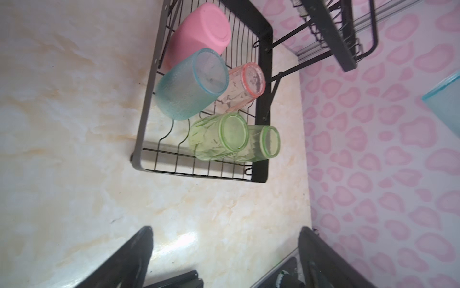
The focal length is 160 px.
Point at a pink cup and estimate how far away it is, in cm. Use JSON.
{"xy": [203, 31], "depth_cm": 22.7}
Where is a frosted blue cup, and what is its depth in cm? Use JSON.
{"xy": [194, 84], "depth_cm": 20.3}
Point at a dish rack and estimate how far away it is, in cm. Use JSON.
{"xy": [162, 154], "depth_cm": 29.7}
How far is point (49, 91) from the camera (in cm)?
21.3
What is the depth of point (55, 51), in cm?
22.0
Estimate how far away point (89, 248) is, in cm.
22.5
